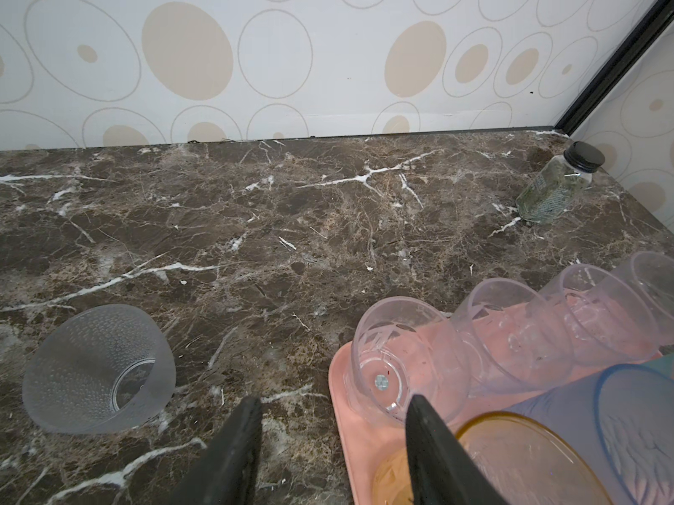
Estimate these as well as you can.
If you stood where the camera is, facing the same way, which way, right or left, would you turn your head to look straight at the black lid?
right
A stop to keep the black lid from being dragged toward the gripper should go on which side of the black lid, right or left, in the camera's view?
left
